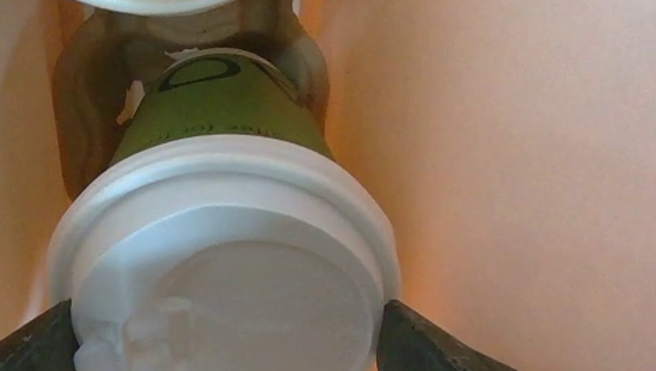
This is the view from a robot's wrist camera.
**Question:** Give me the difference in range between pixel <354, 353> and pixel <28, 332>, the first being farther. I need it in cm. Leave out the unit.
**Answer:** 2.8

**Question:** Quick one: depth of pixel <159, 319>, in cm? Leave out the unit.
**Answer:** 12.6

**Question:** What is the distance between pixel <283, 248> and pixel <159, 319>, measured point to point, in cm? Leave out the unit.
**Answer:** 3.2

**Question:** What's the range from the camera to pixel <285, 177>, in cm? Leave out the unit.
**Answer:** 12.5

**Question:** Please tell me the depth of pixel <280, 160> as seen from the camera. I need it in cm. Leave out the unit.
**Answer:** 12.4

